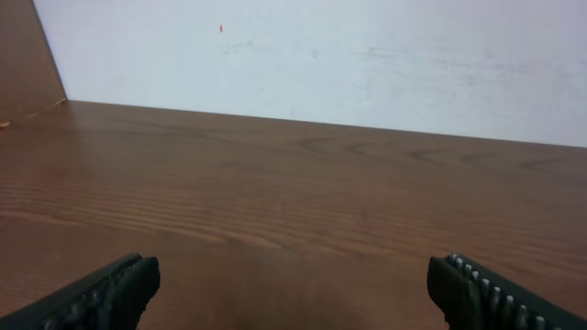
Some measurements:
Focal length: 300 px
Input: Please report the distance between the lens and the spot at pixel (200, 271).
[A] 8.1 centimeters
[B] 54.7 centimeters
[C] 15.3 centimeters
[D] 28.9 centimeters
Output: [D] 28.9 centimeters
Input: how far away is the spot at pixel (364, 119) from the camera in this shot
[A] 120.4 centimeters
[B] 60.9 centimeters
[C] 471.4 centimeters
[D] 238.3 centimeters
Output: [B] 60.9 centimeters
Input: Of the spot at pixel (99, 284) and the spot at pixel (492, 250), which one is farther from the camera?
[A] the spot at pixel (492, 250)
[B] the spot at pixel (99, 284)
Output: [A] the spot at pixel (492, 250)
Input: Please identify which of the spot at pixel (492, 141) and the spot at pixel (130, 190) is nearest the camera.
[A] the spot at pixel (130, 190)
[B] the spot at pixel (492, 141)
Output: [A] the spot at pixel (130, 190)
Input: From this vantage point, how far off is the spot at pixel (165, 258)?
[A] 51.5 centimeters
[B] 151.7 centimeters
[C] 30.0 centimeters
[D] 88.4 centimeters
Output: [C] 30.0 centimeters
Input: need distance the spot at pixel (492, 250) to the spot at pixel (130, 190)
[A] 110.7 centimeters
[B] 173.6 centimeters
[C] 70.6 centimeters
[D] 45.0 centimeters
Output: [D] 45.0 centimeters
